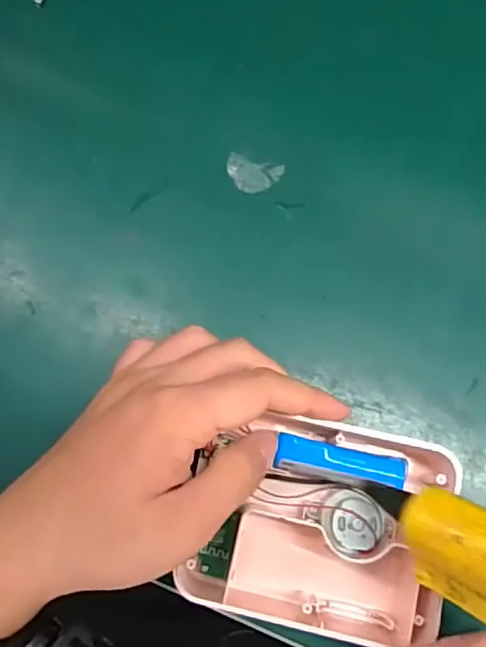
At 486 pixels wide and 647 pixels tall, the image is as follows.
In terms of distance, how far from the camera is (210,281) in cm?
35.3

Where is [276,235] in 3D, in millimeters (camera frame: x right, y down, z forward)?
(20, -52, 358)

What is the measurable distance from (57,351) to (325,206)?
0.592 feet

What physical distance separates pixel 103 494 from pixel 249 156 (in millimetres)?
222

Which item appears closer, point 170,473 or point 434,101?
point 170,473

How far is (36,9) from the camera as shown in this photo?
0.383m

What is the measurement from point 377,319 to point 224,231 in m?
0.105

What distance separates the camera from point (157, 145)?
1.209 feet

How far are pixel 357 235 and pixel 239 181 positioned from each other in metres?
0.078

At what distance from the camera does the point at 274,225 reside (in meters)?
0.359

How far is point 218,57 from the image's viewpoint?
37.8 centimetres

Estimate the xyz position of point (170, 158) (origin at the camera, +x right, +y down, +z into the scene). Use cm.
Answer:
(-4.5, -10.2, 36.7)

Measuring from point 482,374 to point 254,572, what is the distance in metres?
0.169

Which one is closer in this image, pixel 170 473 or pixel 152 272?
pixel 170 473

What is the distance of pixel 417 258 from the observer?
1.166ft

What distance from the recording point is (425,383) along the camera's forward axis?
34.1 cm

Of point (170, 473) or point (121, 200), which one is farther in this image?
point (121, 200)

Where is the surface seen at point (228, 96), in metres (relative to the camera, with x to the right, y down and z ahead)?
(-0.009, -0.141, 0.374)

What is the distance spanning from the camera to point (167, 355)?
0.991ft

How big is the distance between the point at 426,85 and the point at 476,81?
3.0 cm

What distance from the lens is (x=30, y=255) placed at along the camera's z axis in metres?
0.353

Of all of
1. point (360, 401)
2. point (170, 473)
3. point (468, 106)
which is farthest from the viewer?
point (468, 106)

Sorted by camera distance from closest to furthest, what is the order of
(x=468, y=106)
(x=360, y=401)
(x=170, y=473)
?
1. (x=170, y=473)
2. (x=360, y=401)
3. (x=468, y=106)
